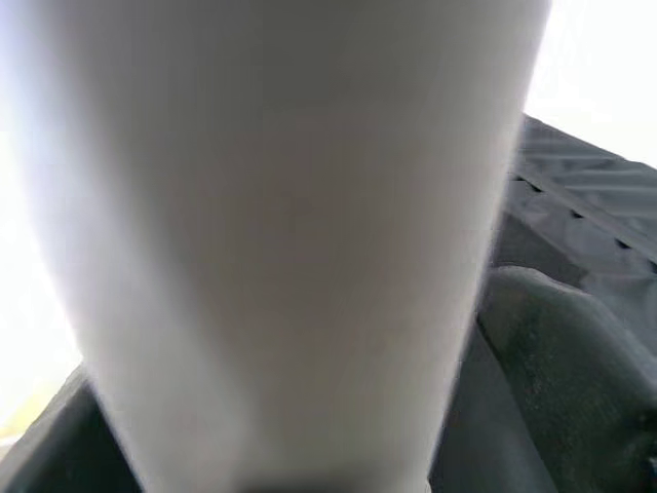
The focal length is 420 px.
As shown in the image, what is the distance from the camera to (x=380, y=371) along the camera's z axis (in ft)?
0.223

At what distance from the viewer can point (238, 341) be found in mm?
62

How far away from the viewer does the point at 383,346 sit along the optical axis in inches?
2.69

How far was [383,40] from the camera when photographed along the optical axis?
6.5cm

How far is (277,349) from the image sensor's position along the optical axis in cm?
6.2

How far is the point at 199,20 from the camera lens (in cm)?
5.4

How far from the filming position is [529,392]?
68 mm

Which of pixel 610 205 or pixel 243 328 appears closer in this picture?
pixel 243 328

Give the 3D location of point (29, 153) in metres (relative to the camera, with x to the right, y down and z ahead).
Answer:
(-0.046, -0.014, 0.064)

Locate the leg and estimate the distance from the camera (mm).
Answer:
[276,236], 58 mm

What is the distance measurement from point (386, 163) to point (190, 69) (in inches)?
1.24

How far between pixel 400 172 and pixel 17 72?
6.0cm

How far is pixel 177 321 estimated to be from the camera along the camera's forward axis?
6.3 cm

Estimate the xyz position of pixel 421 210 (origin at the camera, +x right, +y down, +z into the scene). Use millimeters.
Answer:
(17, -6, 76)

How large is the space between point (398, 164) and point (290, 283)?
0.088 feet

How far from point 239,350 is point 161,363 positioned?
1.3cm

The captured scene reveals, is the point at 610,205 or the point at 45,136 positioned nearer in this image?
the point at 45,136
